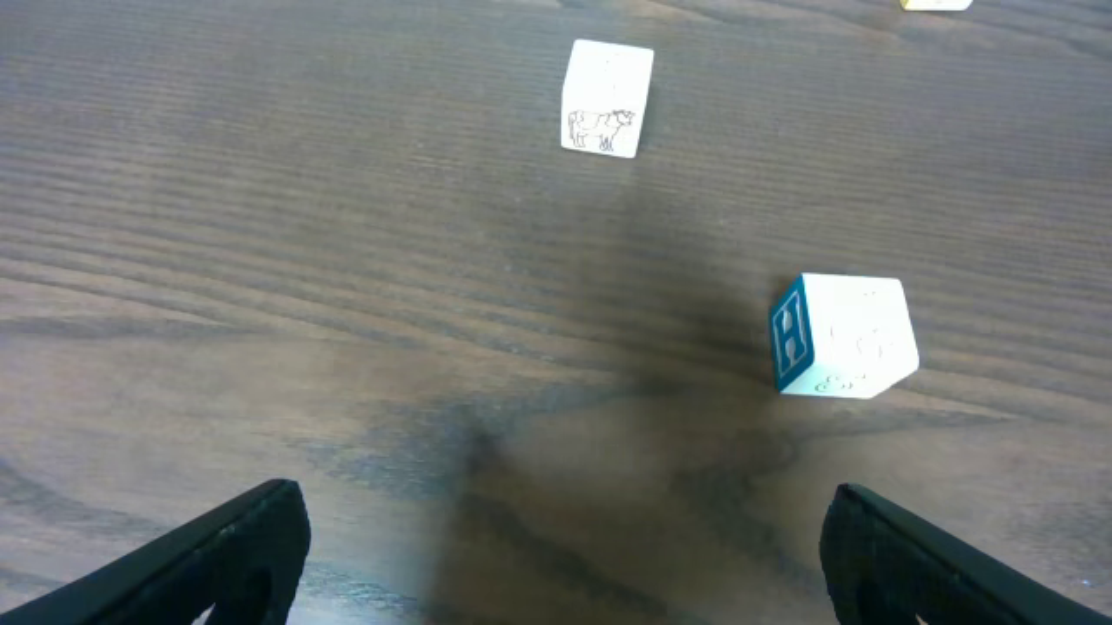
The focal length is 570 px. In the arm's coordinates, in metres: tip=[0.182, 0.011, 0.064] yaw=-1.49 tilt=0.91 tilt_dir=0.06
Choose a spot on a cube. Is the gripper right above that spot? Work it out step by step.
Cube: pixel (840, 322)
Where the gripper would land: (548, 546)
Gap right in the image ≈ 0.084 m
Gap up in the image ≈ 0.059 m
Image right, in the arm's axes = (cos(yaw), sin(yaw)) = (cos(-1.49), sin(-1.49)) = (0.081, -0.997)
Image up, in the arm's axes = (-sin(yaw), cos(yaw)) = (0.997, 0.081)
Move = gap right × image right + gap up × image up = 0.084 × (0.081, -0.997) + 0.059 × (0.997, 0.081) = (0.066, -0.079) m
New position = tip + move = (0.182, 0.011) + (0.066, -0.079) = (0.248, -0.068) m
Length of the move = √(0.066² + (-0.079)²) = 0.103 m
Lined up (within 0.02 m)? 0.103 ≥ 0.02, so no
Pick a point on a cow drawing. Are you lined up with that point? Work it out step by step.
Cow drawing: pixel (588, 124)
Where the gripper would land: (548, 546)
Gap right in the image ≈ 0.013 m
Gap up in the image ≈ 0.147 m
Image right, in the arm's axes = (cos(yaw), sin(yaw)) = (cos(-1.49), sin(-1.49)) = (0.081, -0.997)
Image up, in the arm's axes = (-sin(yaw), cos(yaw)) = (0.997, 0.081)
Move = gap right × image right + gap up × image up = 0.013 × (0.081, -0.997) + 0.147 × (0.997, 0.081) = (0.148, -0.001) m
New position = tip + move = (0.182, 0.011) + (0.148, -0.001) = (0.330, 0.010) m
Length of the move = √(0.148² + (-0.001)²) = 0.148 m
Lined up (within 0.02 m)? 0.148 ≥ 0.02, so no
